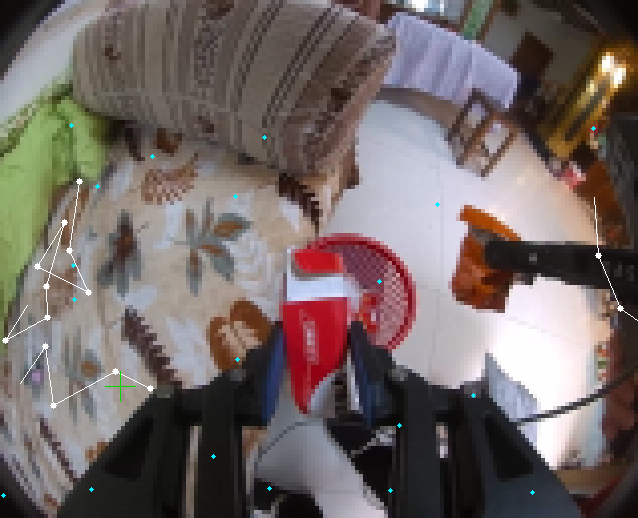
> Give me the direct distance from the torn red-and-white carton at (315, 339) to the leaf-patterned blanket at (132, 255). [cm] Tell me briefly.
Somewhere around 41.1 cm.
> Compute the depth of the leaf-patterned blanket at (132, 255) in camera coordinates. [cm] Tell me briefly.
Estimated at 34.6 cm.
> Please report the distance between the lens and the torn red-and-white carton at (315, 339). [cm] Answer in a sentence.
It's about 10.9 cm away.
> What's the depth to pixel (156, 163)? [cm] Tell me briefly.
44.4 cm or so.
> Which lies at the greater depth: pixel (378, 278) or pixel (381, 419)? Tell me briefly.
pixel (378, 278)
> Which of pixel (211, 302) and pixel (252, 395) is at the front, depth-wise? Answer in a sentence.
That would be pixel (252, 395).
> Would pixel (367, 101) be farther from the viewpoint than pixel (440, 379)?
No.
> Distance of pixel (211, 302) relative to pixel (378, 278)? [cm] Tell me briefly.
Straight line: 29.8 cm.
